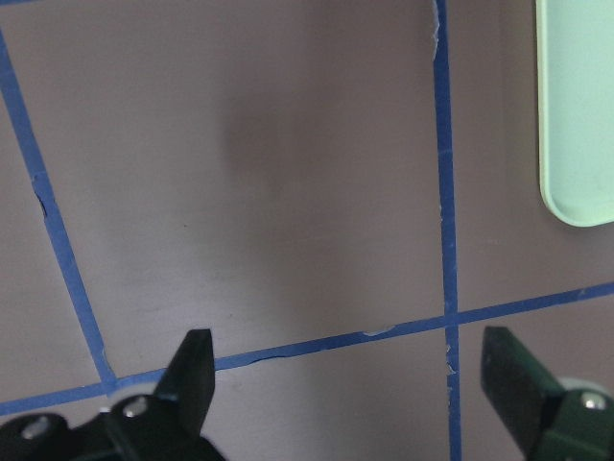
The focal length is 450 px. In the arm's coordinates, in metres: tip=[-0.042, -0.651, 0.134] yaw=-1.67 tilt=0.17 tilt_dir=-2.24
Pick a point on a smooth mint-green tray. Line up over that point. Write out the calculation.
Smooth mint-green tray: pixel (574, 28)
Going straight down, the gripper lands at: (307, 229)
Gap right in the picture ≈ 0.163 m
Gap up in the picture ≈ 0.117 m
Picture right, in the arm's axes = (cos(yaw), sin(yaw)) = (cos(-1.67), sin(-1.67)) = (-0.099, -0.995)
Picture up, in the arm's axes = (-sin(yaw), cos(yaw)) = (0.995, -0.099)
Move = gap right * picture right + gap up * picture up = 0.163 * (-0.099, -0.995) + 0.117 * (0.995, -0.099) = (0.100, -0.174) m
Target = tip + move = (-0.042, -0.651) + (0.100, -0.174) = (0.058, -0.825) m
Length of the move = sqrt(0.100^2 + (-0.174)^2) = 0.201 m
Lined up before the move (within 0.02 m)? 0.201 >= 0.02, so no
